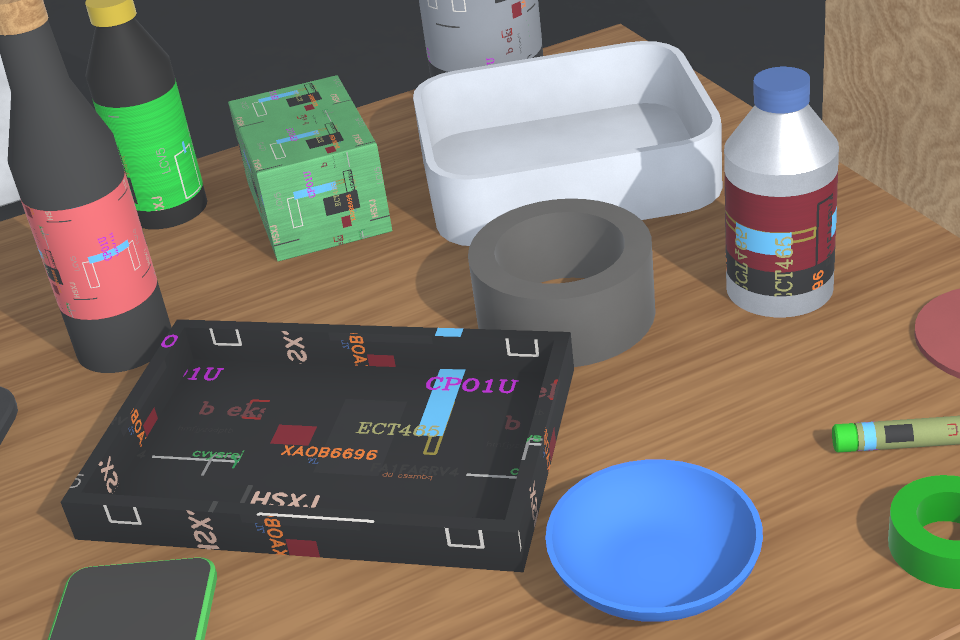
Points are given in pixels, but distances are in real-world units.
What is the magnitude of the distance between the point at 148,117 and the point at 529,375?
330 millimetres

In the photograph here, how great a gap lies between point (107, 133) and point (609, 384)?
31.5 centimetres

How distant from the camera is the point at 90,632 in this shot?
66.4 centimetres

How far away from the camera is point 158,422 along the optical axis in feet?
2.618

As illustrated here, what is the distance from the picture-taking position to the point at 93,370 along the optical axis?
85.1 cm

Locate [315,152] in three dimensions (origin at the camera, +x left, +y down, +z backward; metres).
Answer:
(0.106, -0.108, -0.903)

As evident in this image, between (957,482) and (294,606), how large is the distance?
0.321 meters

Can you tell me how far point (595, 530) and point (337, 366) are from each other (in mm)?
212

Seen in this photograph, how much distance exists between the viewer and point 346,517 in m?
0.681

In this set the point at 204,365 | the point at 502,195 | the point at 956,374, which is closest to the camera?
the point at 956,374

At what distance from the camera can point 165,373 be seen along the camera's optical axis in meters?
0.809

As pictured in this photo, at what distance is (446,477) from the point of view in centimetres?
73.2

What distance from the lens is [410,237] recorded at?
93.4cm

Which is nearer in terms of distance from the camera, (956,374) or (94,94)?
(956,374)

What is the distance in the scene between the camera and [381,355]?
0.812 meters

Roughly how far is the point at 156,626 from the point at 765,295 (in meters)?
0.385

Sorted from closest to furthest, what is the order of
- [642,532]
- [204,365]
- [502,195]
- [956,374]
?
[642,532] < [956,374] < [204,365] < [502,195]

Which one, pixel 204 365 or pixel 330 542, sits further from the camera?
pixel 204 365

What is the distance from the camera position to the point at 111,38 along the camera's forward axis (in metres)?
0.912

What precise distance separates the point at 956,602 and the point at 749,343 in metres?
0.213

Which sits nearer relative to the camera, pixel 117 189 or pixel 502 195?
pixel 117 189

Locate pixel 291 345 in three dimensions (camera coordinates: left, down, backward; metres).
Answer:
(0.110, 0.015, -0.822)

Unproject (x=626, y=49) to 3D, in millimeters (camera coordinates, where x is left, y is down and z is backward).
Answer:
(-106, -197, -1019)
